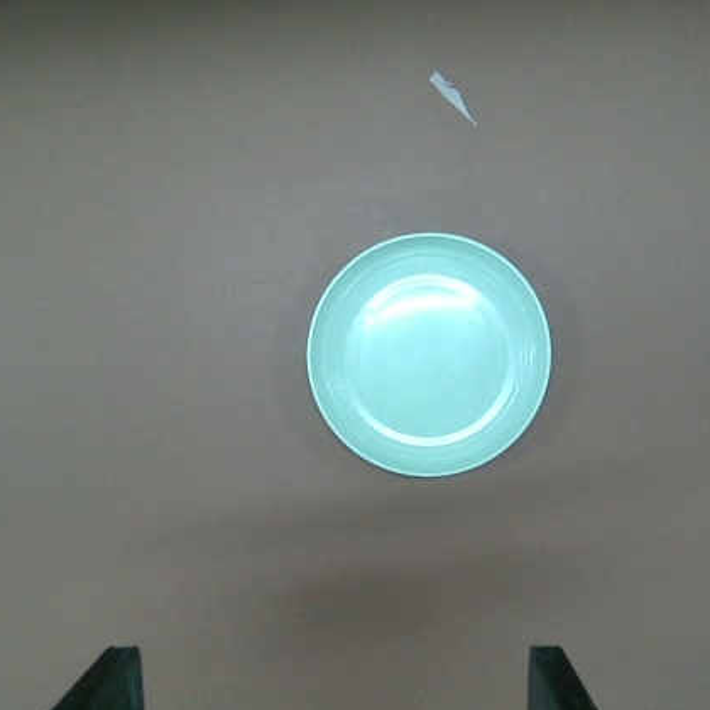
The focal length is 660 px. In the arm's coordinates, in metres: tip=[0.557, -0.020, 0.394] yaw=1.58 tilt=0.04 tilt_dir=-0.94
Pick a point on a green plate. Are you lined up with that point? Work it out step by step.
Green plate: at (428, 350)
Where the gripper would land: (381, 436)
Error right in the image ≈ 0.041 m
Error up in the image ≈ 0.071 m
Image right, in the arm's axes = (cos(yaw), sin(yaw)) = (cos(1.58), sin(1.58)) = (-0.009, 1.000)
Image up, in the arm's axes = (-sin(yaw), cos(yaw)) = (-1.000, -0.009)
Move = error right × image right + error up × image up = 0.041 × (-0.009, 1.000) + 0.071 × (-1.000, -0.009) = (-0.071, 0.040) m
Target = tip + move = (0.557, -0.020) + (-0.071, 0.040) = (0.486, 0.020) m
Distance to move = √((-0.071)² + 0.040²) = 0.081 m
Lined up (within 0.02 m)? 0.081 ≥ 0.02, so no
